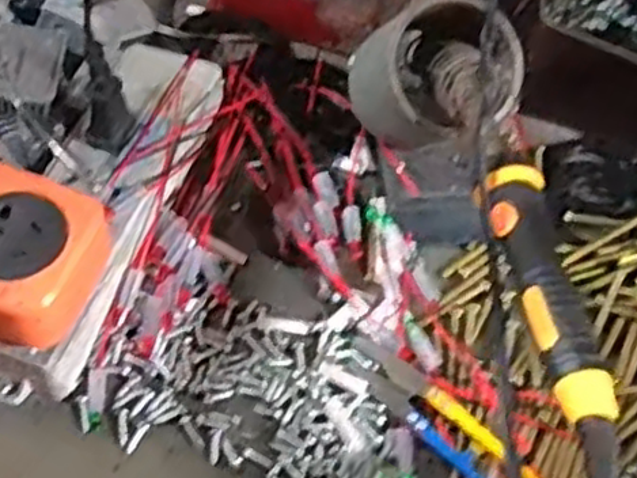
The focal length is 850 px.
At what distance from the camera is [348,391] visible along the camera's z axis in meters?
0.367

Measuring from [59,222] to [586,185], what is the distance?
27.0 cm

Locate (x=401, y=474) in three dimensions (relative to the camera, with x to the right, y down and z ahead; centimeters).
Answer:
(3.3, 9.5, 35.2)

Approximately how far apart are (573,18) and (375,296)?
231 mm

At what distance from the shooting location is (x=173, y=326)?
370 mm

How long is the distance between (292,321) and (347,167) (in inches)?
3.72

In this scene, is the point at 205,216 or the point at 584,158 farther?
the point at 584,158

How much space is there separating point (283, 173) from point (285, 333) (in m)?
0.087

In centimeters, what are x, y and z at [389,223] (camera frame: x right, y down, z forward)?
(3.4, -0.8, 41.8)

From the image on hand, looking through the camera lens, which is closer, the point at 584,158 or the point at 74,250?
the point at 74,250

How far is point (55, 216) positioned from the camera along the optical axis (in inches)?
12.93

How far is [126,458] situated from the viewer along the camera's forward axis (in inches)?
13.48

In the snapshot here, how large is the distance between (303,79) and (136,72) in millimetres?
92

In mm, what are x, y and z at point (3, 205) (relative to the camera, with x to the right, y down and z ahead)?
(-124, -13, 326)

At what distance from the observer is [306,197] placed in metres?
0.420

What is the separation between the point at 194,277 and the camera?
0.384 meters

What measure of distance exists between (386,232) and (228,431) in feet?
0.405

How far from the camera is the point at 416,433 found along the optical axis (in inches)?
14.09

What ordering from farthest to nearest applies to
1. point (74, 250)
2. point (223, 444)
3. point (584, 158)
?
point (584, 158) → point (223, 444) → point (74, 250)

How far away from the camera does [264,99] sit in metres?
0.447

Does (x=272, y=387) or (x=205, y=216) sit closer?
(x=272, y=387)

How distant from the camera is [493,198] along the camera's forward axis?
12.87 inches

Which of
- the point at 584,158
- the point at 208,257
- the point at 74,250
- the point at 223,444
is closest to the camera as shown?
the point at 74,250
